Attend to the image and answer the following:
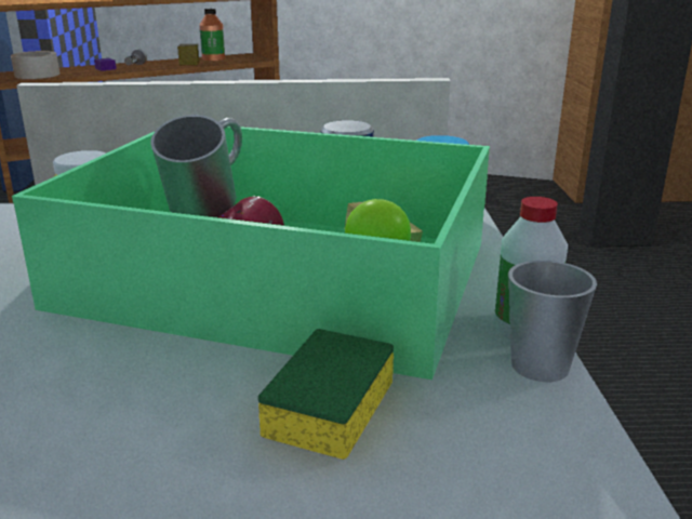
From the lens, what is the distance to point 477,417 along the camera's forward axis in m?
0.550

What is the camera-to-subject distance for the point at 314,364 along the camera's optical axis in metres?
0.548

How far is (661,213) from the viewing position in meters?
2.715

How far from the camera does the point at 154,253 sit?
0.631 meters

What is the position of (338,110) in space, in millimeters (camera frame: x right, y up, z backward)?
(-13, 266, -1273)

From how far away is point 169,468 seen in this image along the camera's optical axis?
0.495 m

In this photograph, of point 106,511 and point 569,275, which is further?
point 569,275

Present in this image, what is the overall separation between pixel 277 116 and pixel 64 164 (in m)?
0.556

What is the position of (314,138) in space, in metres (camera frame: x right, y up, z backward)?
(-0.039, 0.146, -0.860)

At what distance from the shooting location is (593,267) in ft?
7.473

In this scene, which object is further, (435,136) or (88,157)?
(435,136)

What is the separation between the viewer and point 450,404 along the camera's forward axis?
56.4 centimetres

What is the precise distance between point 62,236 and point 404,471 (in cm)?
38.3

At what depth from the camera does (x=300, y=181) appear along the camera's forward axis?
888 mm

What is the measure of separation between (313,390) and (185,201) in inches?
13.23

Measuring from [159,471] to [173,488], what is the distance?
0.021 meters

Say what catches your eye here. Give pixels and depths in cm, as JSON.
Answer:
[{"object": "cup", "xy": [547, 317], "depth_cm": 56.1}, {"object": "mug", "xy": [201, 175], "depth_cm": 74.7}, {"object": "sponge", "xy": [327, 393], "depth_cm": 51.5}]
